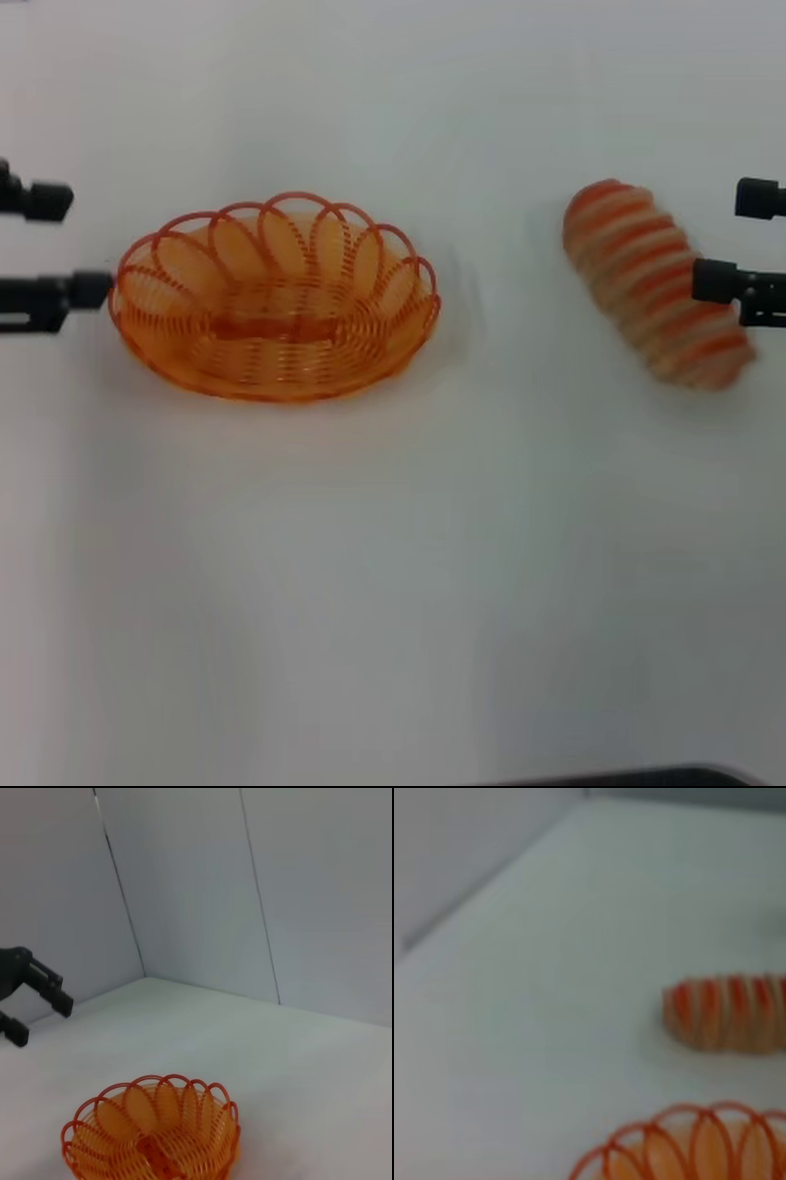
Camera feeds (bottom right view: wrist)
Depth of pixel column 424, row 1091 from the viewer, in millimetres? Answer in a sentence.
The distance between the lens and pixel column 424, row 1091 is 442mm.
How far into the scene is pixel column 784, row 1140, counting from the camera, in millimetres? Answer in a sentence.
The camera is separated from pixel column 784, row 1140 by 353mm.
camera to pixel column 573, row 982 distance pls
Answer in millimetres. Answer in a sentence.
From the lens, pixel column 573, row 982 is about 537mm away.
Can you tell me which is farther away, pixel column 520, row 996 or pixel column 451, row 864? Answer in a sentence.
Measured from the camera, the farther of pixel column 520, row 996 and pixel column 451, row 864 is pixel column 451, row 864.
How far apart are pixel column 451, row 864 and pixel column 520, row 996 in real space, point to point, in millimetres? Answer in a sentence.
Pixel column 451, row 864 and pixel column 520, row 996 are 161mm apart.
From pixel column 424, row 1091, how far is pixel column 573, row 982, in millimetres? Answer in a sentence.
The vector from pixel column 424, row 1091 to pixel column 573, row 982 has a length of 148mm.
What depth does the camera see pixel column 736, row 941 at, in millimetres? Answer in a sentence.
Looking through the camera, pixel column 736, row 941 is about 579mm away.
